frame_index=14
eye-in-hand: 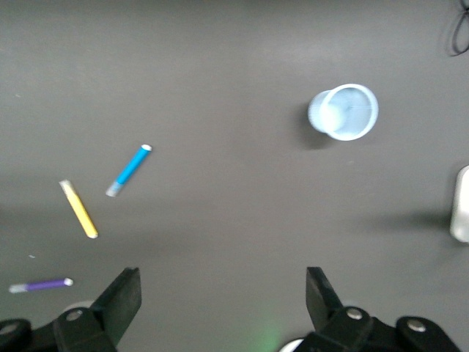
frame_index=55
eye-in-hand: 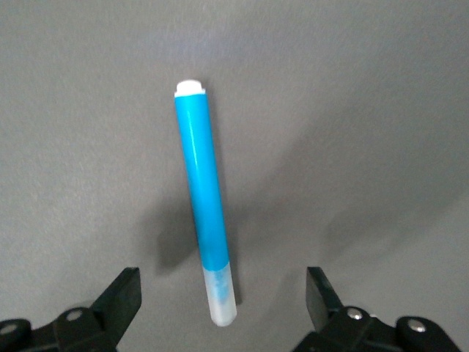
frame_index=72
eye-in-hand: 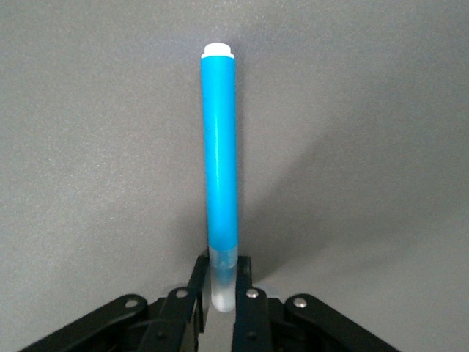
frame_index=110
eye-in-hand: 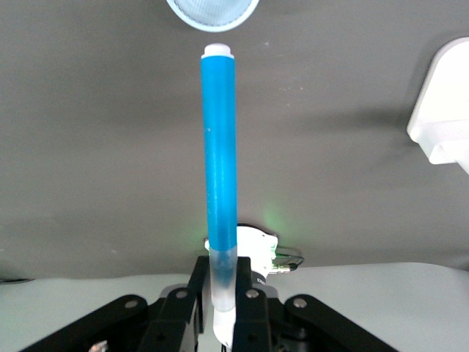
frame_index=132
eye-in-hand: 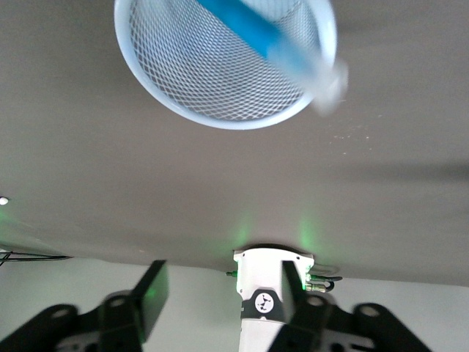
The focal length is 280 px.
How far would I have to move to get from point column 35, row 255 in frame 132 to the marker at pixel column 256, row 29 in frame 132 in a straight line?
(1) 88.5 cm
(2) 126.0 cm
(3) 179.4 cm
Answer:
(2)
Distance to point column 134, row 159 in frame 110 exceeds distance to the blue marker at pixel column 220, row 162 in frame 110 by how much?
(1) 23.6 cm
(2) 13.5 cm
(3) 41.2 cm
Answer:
(3)
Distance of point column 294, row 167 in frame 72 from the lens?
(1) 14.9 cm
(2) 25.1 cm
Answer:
(1)
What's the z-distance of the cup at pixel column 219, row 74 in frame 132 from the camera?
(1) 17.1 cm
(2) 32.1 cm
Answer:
(1)
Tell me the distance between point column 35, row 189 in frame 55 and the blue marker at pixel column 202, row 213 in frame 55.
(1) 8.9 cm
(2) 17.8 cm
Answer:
(1)
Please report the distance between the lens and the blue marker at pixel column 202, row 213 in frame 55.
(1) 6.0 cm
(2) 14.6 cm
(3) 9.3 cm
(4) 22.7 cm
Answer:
(2)
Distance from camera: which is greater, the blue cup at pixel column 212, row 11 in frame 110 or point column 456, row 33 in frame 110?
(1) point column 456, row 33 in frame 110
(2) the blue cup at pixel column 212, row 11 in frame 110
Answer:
(1)
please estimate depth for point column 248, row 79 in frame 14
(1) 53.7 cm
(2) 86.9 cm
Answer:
(1)
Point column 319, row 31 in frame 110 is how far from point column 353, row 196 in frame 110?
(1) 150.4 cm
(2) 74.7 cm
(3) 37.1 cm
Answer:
(3)
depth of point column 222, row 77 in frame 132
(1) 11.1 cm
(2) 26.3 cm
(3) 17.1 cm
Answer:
(3)
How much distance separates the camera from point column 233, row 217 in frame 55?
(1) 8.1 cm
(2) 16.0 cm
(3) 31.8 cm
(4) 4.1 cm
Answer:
(2)
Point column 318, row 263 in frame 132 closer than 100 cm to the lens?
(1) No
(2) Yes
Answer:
(2)
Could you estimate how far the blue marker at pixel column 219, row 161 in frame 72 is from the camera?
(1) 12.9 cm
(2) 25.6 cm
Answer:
(1)
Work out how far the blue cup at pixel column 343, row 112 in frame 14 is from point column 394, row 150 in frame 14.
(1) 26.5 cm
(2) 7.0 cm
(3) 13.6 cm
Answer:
(3)
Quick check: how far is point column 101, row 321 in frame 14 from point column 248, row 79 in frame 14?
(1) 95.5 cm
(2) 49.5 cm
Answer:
(2)
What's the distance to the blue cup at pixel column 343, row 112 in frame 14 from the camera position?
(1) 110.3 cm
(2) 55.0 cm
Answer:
(2)
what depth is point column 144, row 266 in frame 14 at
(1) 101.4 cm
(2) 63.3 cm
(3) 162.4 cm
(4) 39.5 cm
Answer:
(2)
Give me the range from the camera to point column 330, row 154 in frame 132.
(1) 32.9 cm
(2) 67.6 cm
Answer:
(1)
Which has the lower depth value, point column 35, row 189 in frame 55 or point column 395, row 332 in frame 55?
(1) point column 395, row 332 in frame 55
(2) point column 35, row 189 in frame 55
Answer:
(1)
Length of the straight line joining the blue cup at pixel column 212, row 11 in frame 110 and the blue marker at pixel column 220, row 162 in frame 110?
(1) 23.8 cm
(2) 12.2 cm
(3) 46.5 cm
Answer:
(1)
